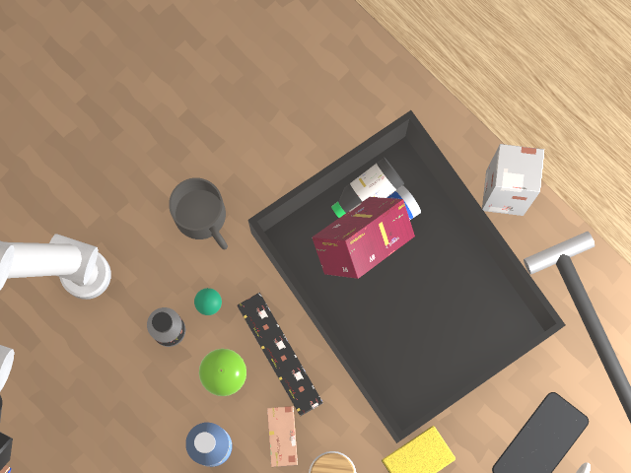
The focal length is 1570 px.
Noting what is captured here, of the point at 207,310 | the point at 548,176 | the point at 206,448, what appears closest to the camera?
the point at 206,448

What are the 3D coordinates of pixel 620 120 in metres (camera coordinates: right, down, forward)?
(0.633, -0.240, 3.247)

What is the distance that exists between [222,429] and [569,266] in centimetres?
59.6

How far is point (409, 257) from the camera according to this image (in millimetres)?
2463

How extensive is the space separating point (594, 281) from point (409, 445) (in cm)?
39.2

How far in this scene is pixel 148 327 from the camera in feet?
7.764

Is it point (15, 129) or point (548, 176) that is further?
point (548, 176)

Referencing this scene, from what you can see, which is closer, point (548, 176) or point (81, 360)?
point (81, 360)

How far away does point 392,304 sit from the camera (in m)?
2.451

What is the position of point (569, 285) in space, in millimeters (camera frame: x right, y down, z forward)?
(395, 76, 2436)

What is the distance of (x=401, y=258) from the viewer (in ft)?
8.080

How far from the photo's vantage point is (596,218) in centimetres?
321.3

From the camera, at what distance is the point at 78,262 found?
2.251 meters

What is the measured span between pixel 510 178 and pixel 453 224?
0.673 feet

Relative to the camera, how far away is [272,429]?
7.847ft

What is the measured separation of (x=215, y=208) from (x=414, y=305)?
0.350 m

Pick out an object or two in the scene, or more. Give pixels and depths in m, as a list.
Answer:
- bottle (208, 444): 2.263 m
- box (513, 179): 2.289 m

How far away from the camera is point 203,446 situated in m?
2.263
